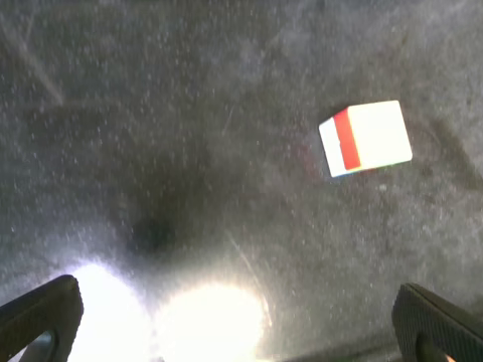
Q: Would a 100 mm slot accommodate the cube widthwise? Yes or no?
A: Yes.
